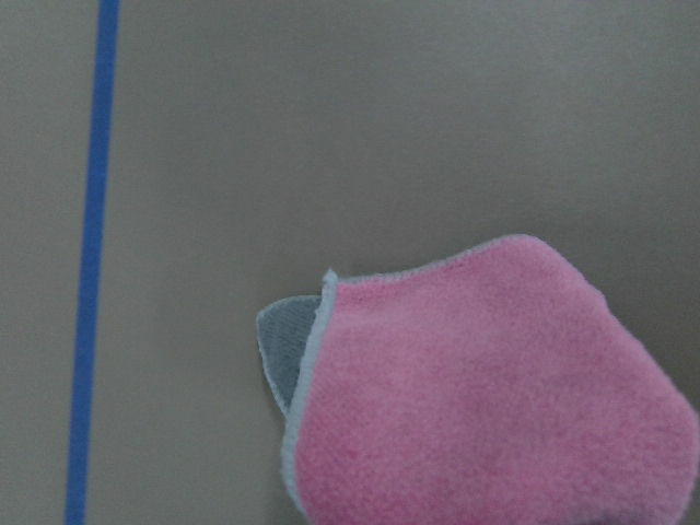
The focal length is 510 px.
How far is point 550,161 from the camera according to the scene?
0.208 m

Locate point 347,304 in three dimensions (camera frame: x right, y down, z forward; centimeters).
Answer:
(-0.2, 1.7, 19.9)

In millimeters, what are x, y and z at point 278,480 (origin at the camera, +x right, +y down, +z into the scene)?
(-32, 96, 220)

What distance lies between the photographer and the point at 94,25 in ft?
0.773

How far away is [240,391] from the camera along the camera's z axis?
223mm

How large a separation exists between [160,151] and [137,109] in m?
0.023

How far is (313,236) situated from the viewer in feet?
0.722

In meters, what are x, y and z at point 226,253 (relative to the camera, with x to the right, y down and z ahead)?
(-0.055, -0.003, 0.225)

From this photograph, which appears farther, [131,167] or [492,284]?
[131,167]

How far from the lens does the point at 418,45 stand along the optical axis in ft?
0.710

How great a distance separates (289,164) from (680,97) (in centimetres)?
16.3

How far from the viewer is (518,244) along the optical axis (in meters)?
0.203

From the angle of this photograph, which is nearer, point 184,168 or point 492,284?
point 492,284

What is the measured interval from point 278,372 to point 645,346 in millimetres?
149

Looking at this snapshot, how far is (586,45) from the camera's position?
208 millimetres

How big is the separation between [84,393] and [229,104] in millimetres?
147

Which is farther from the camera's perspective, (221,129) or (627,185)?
(221,129)

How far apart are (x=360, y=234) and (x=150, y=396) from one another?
0.119 meters

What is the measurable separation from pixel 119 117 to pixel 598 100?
0.210 meters

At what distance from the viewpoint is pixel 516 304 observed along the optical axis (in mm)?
189

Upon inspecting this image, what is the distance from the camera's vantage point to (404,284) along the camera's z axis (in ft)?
0.666
